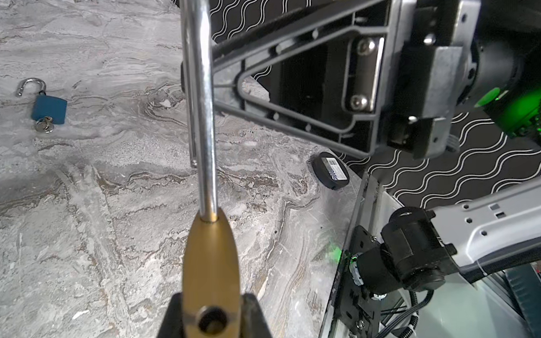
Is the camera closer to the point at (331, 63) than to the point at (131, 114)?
yes
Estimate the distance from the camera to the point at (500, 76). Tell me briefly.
The camera depth at the point at (500, 76) is 19.3 centimetres.
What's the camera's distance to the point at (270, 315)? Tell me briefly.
The point at (270, 315) sits 38.0 centimetres from the camera.
